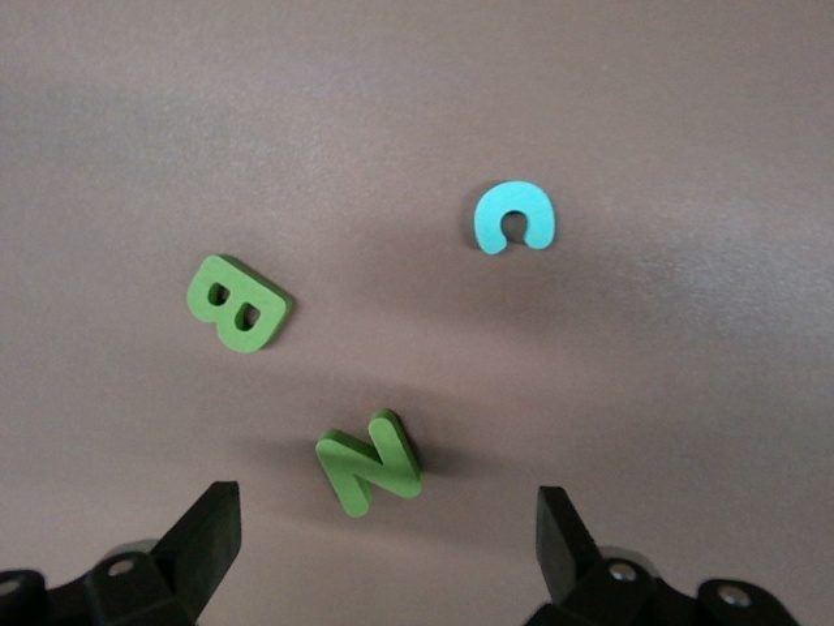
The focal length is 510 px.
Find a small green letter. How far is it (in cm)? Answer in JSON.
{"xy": [227, 292], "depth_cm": 17.1}
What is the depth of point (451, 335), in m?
0.172
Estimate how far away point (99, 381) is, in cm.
18.0
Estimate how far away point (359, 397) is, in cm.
17.8
